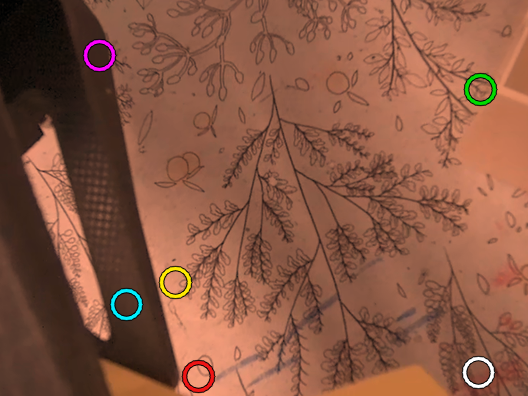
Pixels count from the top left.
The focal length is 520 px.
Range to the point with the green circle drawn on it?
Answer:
~19.8 centimetres
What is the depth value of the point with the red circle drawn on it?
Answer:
~17.9 centimetres
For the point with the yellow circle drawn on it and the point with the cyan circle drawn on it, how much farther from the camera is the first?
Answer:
~9.3 centimetres
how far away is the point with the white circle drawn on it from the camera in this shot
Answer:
~17.1 centimetres
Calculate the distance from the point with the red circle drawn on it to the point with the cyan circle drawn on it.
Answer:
~9.2 centimetres
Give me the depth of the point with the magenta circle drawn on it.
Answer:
~10.6 centimetres
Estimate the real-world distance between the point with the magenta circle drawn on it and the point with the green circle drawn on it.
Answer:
~14.7 centimetres
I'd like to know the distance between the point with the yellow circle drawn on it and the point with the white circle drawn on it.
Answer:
~10.7 centimetres
